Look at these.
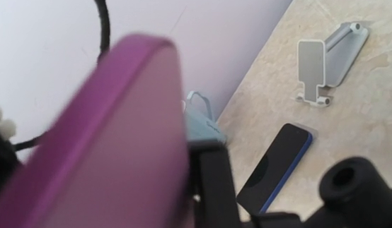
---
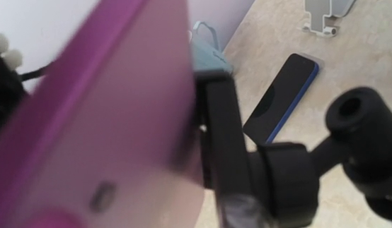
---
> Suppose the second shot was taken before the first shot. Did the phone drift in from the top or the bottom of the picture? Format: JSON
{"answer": "the top"}
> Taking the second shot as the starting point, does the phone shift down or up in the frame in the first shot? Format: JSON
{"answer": "down"}
